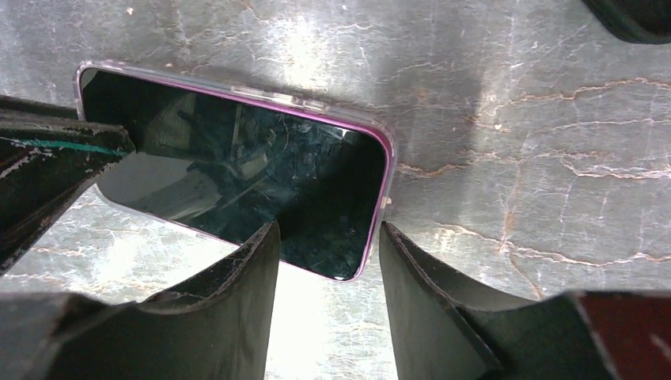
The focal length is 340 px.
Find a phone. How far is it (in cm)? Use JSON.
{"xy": [252, 157], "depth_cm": 15.0}
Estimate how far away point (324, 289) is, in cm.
18.3
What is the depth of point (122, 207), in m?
0.185
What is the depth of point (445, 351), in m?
0.063
